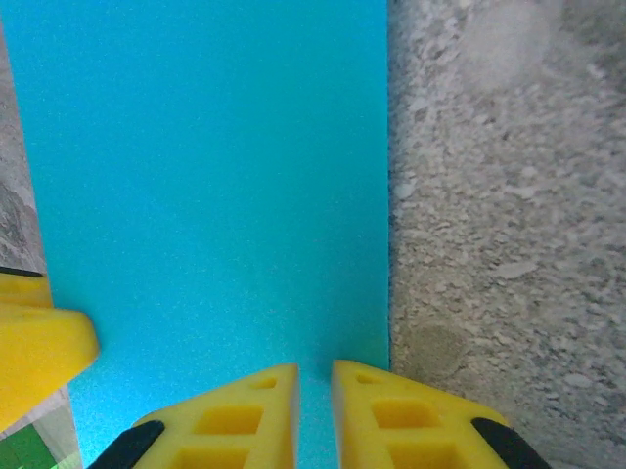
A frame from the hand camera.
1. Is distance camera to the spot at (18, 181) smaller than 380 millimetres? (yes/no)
yes
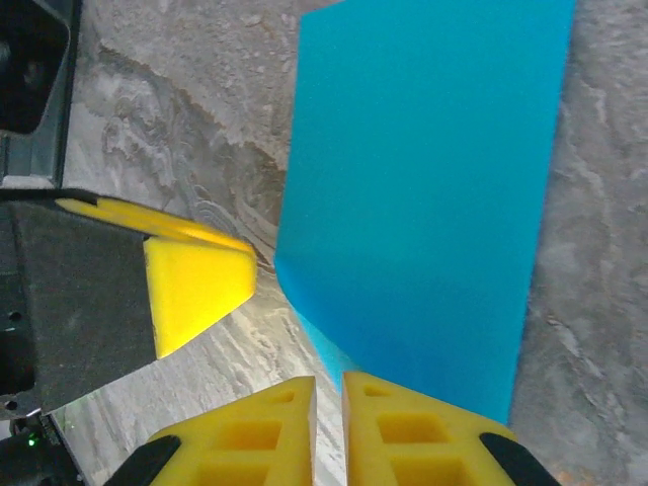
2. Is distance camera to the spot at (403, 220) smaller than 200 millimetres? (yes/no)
yes
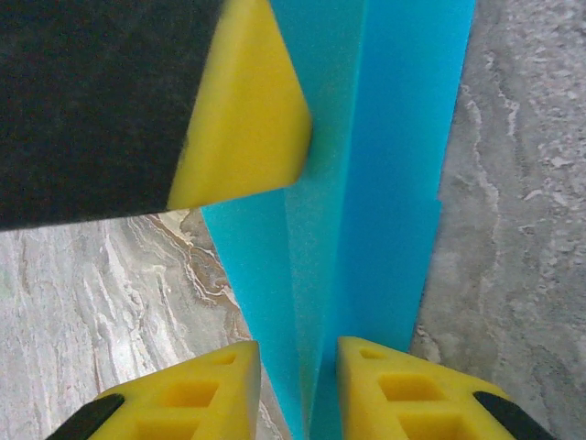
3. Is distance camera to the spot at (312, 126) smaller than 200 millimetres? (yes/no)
yes
